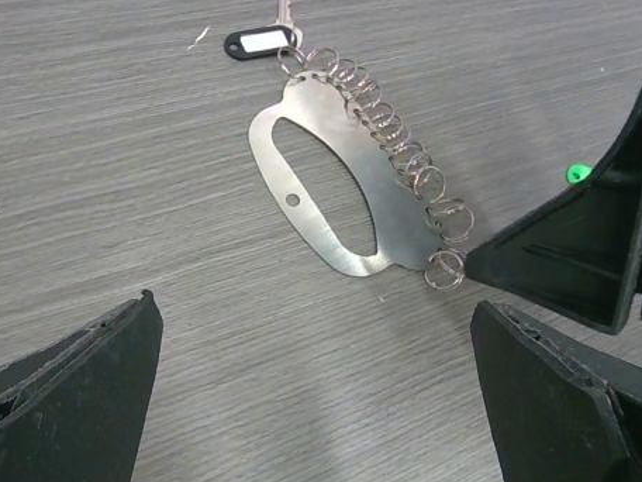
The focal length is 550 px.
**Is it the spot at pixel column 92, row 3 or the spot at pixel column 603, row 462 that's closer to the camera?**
In this photo, of the spot at pixel column 92, row 3 and the spot at pixel column 603, row 462, the one closer to the camera is the spot at pixel column 603, row 462.

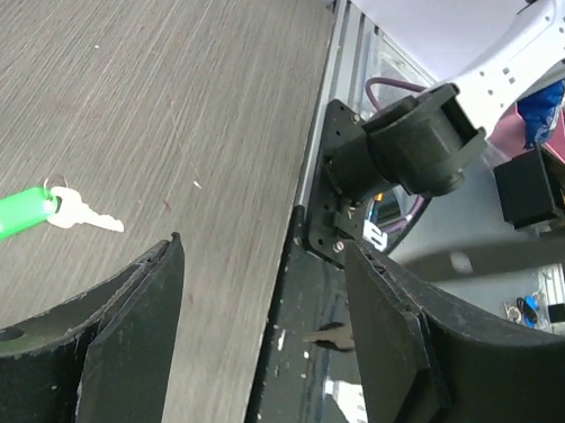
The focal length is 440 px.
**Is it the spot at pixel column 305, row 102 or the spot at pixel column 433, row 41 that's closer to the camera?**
In this photo, of the spot at pixel column 305, row 102 and the spot at pixel column 433, row 41, the one closer to the camera is the spot at pixel column 305, row 102.

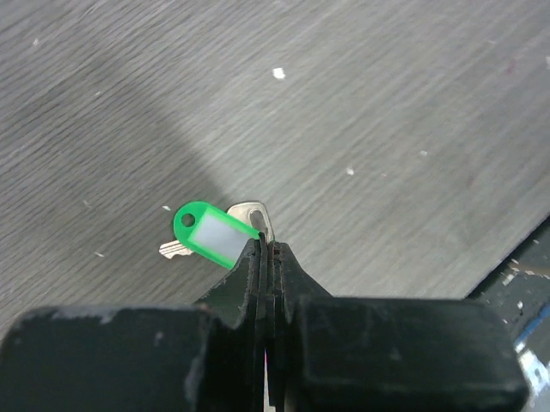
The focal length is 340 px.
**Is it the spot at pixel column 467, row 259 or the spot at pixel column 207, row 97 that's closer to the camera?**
In this photo, of the spot at pixel column 467, row 259 and the spot at pixel column 207, row 97, the one closer to the camera is the spot at pixel column 207, row 97.

